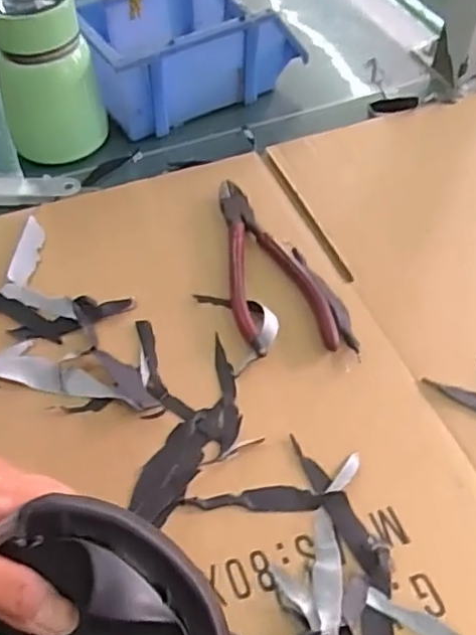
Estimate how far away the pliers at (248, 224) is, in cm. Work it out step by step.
Edges: (218, 192), (339, 347)
Actual span across the line of sight ≈ 12.9 cm
Apparent span = √((339 - 218)² + (347 - 192)²) = 197 px
Focal length ≈ 630 px
Distance = focal length × actual span / apparent span = 630 × 12.9 / 197 = 41.3 cm
